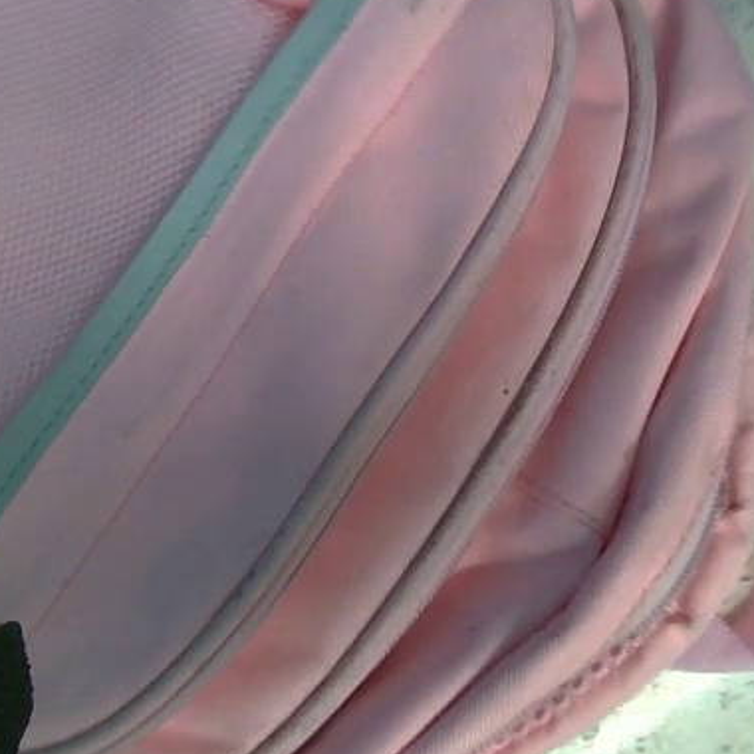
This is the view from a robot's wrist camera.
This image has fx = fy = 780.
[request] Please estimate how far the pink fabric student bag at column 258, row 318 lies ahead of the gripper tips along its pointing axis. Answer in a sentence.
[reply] Along where the gripper points, the separation between its tips and the pink fabric student bag at column 258, row 318 is 0.070 m.
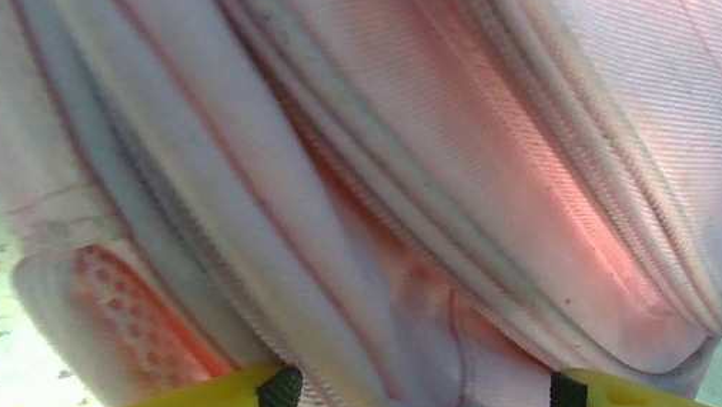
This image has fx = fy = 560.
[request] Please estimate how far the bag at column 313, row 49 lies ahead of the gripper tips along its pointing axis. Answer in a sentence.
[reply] Along where the gripper points, the separation between its tips and the bag at column 313, row 49 is 0.017 m.
